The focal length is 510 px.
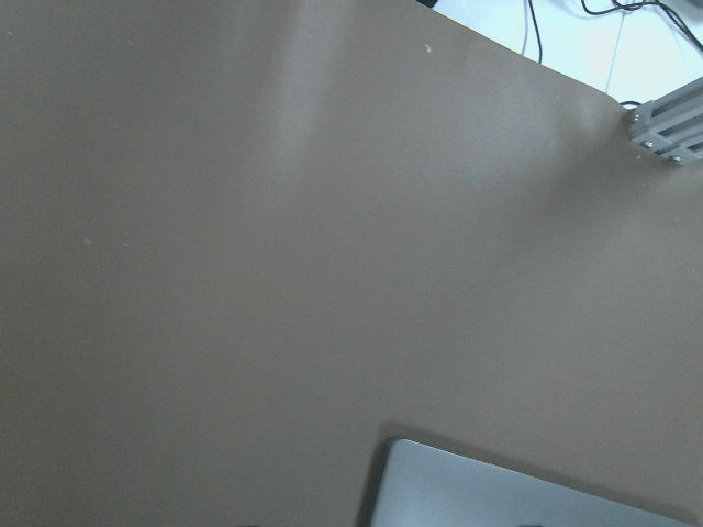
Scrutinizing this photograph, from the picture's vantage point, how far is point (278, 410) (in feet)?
1.17

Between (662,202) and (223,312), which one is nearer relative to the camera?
(223,312)

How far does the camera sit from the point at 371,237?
1.274ft

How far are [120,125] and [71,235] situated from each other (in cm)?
8.1

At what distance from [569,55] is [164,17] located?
470 millimetres

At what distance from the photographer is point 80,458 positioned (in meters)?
0.32

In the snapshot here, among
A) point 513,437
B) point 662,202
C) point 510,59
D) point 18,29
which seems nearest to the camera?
point 18,29

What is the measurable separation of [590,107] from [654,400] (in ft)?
0.87

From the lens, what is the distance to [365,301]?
382 millimetres

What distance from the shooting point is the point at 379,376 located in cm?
37.9

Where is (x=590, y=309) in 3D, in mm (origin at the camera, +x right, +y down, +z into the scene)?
(203, 36, 435)

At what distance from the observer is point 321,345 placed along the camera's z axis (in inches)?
14.54

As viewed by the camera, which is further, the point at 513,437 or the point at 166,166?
the point at 513,437

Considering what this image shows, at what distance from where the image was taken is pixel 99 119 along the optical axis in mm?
344

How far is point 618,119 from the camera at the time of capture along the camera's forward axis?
465mm

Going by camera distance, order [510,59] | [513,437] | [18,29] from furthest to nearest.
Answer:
[510,59]
[513,437]
[18,29]

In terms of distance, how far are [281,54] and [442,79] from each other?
13.1 centimetres

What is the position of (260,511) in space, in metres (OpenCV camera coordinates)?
(-0.062, 0.166, 0.346)

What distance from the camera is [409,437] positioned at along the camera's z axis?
0.38 m

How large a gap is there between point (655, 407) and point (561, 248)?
0.534ft

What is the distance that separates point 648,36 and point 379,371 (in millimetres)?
584

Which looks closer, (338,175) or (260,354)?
(260,354)

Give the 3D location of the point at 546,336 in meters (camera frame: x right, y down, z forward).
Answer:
(0.160, 0.058, 0.421)
